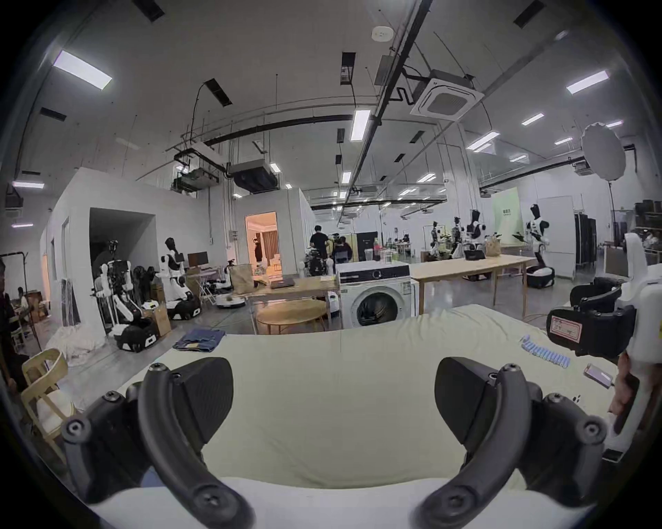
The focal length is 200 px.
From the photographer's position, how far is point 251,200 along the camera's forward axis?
6142 mm

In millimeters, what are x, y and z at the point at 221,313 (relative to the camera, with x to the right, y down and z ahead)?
(-2088, 929, 3292)

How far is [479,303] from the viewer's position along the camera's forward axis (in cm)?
243.6

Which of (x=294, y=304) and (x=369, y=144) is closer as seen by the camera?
(x=294, y=304)

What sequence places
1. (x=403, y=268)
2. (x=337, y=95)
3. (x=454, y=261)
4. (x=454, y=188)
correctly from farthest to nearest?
(x=454, y=188) → (x=337, y=95) → (x=454, y=261) → (x=403, y=268)

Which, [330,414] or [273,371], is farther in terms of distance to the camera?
[273,371]

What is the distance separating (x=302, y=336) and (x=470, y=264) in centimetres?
177.2

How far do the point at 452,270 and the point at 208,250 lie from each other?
6368mm

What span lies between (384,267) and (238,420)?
4.488 feet

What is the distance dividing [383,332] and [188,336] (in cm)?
113.8

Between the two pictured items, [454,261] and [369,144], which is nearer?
[454,261]

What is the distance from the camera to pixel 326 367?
73.6cm

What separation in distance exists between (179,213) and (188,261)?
1428 millimetres

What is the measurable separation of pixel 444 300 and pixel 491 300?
834 millimetres

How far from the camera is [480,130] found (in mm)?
4757

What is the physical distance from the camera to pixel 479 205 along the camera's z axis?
5.271 m

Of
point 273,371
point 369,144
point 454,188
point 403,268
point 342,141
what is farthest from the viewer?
point 342,141

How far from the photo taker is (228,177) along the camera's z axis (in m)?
5.149

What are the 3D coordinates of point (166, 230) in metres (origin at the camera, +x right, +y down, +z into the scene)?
(-4.223, -0.888, 3.833)

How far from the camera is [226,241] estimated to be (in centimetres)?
560.4

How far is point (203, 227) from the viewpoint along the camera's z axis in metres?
5.329

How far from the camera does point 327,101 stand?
10.910 ft

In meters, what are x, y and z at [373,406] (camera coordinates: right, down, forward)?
(0.126, 0.428, 0.483)
